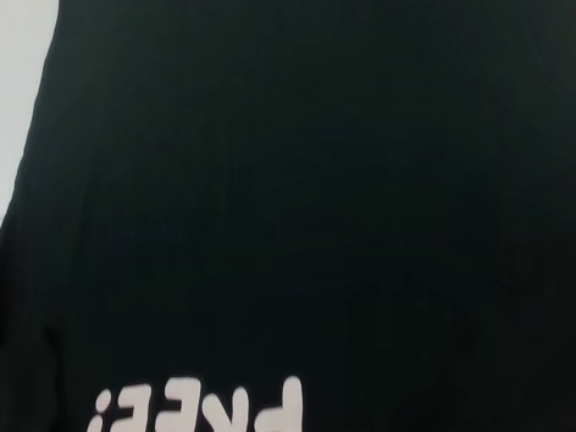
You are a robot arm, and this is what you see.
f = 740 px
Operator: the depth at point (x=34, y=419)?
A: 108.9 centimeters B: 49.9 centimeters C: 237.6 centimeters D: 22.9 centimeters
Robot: B
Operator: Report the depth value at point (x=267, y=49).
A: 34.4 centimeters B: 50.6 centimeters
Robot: B
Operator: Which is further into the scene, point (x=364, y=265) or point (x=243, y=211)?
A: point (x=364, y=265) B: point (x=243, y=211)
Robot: B
